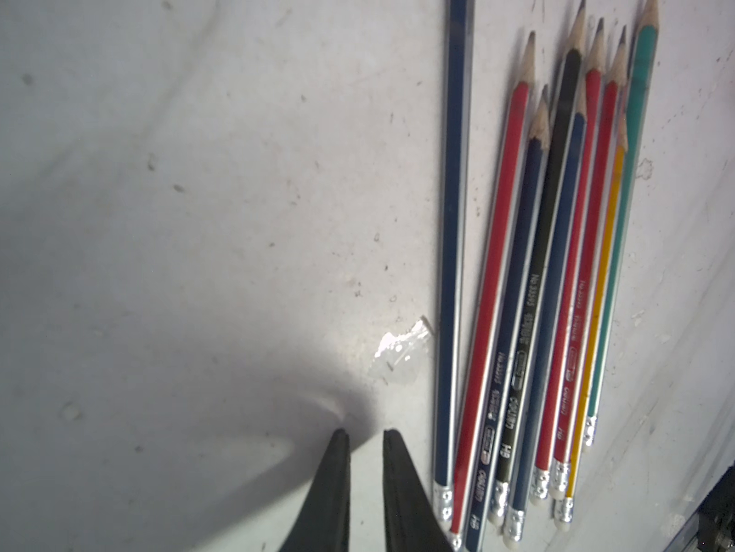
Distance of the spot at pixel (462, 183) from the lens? 98 millimeters
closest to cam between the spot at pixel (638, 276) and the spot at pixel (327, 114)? The spot at pixel (327, 114)
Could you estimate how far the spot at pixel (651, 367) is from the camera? 175 millimeters
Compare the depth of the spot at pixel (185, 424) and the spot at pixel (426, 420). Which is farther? The spot at pixel (426, 420)
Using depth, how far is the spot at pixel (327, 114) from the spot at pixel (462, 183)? 46 millimeters
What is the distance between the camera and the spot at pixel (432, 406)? 113 millimeters
